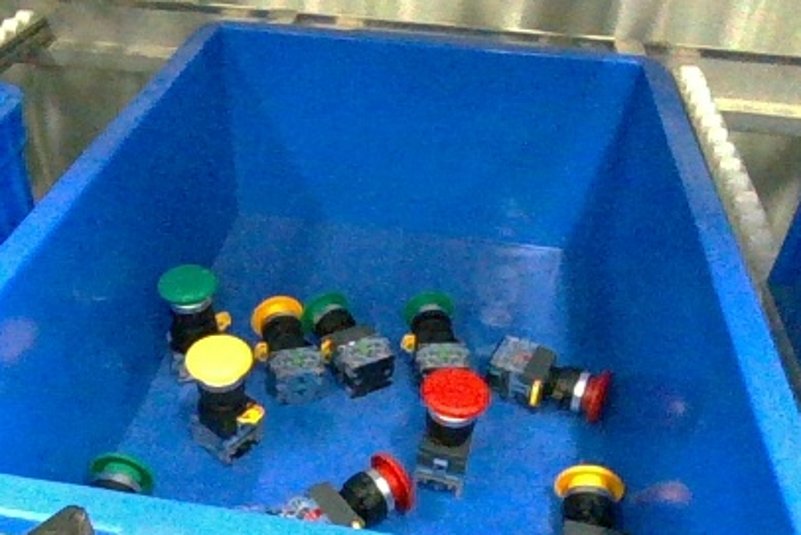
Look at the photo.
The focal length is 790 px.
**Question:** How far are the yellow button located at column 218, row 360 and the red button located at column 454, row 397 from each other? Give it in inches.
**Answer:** About 5.5 in, straight-line.

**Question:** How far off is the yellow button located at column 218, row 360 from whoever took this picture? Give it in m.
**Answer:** About 0.463 m from the camera.

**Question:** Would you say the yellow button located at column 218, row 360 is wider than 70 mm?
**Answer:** no

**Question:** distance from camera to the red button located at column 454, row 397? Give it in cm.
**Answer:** About 45.3 cm from the camera.

